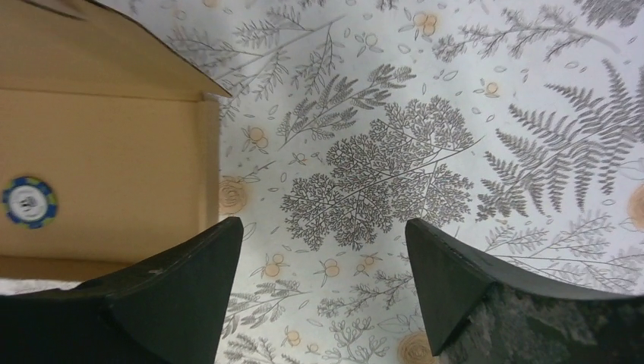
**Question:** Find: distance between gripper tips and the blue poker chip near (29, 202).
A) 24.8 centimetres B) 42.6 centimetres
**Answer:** A) 24.8 centimetres

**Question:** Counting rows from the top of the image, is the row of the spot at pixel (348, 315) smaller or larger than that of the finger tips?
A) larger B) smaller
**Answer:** A) larger

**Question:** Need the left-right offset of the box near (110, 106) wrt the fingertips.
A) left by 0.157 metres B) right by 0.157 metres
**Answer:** A) left by 0.157 metres

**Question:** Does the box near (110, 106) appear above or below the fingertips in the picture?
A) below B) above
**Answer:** B) above

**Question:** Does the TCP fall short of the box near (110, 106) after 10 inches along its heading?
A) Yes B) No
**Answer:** B) No

